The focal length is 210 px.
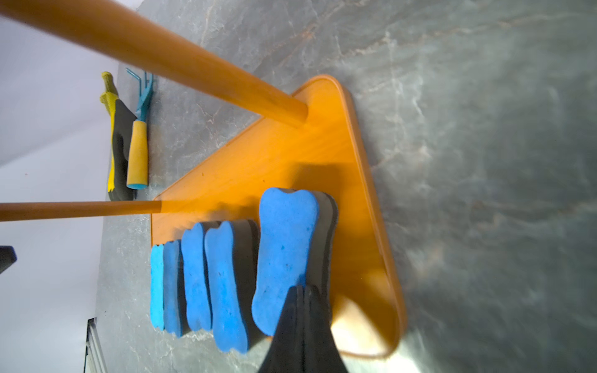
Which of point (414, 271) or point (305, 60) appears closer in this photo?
point (414, 271)

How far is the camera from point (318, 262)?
0.095 metres

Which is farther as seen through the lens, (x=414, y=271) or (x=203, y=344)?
(x=203, y=344)

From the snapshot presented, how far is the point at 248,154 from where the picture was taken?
0.533 feet

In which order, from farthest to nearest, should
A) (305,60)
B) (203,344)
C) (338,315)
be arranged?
1. (203,344)
2. (305,60)
3. (338,315)

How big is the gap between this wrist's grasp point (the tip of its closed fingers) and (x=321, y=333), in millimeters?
28

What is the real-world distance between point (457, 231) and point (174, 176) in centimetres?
28.3

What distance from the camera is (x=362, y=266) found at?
102 mm

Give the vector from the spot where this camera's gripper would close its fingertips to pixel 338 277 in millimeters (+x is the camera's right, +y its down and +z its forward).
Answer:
(20, -4, 14)

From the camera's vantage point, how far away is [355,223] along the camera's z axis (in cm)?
10.5

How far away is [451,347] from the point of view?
0.082 metres

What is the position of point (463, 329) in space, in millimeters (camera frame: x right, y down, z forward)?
(63, 53, 80)

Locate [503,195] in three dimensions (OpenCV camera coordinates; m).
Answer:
(0.074, 0.005, 0.076)

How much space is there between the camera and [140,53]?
69mm

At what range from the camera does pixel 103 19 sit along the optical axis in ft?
0.197

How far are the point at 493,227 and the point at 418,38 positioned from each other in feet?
0.267

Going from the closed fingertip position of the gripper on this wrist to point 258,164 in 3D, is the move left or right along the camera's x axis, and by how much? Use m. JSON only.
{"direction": "left", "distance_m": 0.030}

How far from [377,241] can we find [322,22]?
126 millimetres

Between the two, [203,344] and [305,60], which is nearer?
[305,60]

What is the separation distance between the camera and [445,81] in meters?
0.089

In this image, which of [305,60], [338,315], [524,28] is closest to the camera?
[524,28]

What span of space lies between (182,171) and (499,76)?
0.275 meters

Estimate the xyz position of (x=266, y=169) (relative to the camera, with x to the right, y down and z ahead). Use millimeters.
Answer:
(-23, -8, 149)

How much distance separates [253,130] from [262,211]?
73 millimetres

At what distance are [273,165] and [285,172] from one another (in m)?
0.013

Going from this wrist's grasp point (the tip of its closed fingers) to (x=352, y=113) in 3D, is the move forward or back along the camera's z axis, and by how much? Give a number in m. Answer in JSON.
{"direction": "forward", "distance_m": 0.017}

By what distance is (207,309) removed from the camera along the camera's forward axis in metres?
0.138
